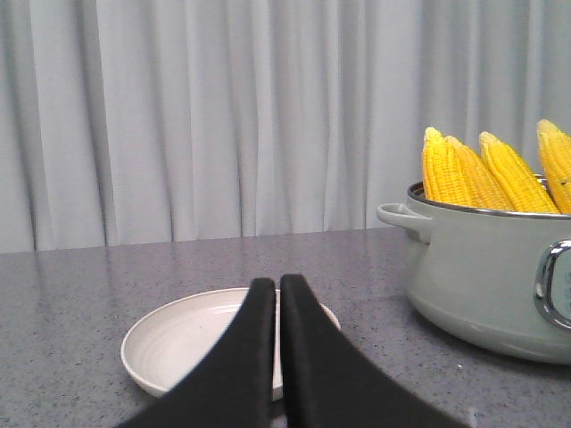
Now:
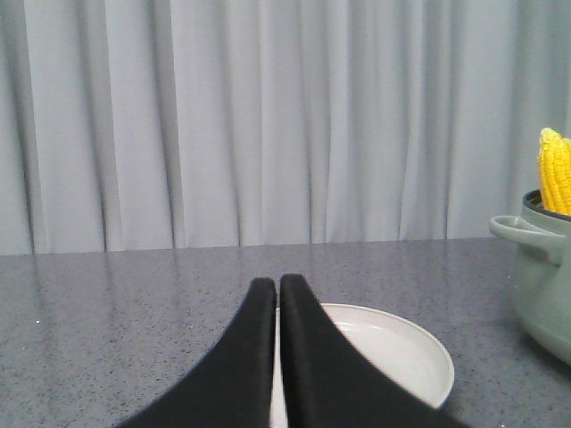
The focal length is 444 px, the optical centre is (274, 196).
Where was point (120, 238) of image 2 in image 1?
[50, 237]
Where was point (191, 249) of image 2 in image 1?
[122, 246]
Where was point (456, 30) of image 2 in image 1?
[369, 37]
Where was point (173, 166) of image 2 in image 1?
[103, 165]
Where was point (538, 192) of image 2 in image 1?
[422, 183]
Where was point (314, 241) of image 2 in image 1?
[245, 234]
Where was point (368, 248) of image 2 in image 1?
[294, 239]
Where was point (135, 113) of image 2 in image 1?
[62, 113]
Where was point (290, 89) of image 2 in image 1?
[218, 90]
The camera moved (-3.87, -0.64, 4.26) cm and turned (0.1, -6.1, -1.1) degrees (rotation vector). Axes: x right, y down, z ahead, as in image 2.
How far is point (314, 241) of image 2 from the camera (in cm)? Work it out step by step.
Match in image 1: (245, 234)
Lens distortion: small
With the camera's turn undone = (245, 234) rotated by (-0.1, 6.1, 1.1) degrees = (292, 235)
Shift in x = 292 - 314 = -22 px
Pixels from centre = 292 - 274 = 18 px
Depth = (focal length * move right - pixels from centre * move ahead) / shift = (444 * (-3.87) - 18 * 4.26) / (-22) = (-1718.28 - 76.68) / (-22) = -1794.96 / (-22) = 81.6 cm
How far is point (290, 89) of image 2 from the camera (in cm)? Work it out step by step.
Match in image 1: (218, 90)
Lens distortion: small
With the camera's turn undone = (218, 90) rotated by (-0.1, 6.1, 1.1) degrees = (268, 91)
Shift in x = 268 - 290 = -22 px
Pixels from centre = 268 - 274 = -6 px
Depth = (focal length * move right - pixels from centre * move ahead) / shift = (444 * (-3.87) - (-6) * 4.26) / (-22) = (-1718.28 - (-25.56)) / (-22) = -1692.72 / (-22) = 76.9 cm
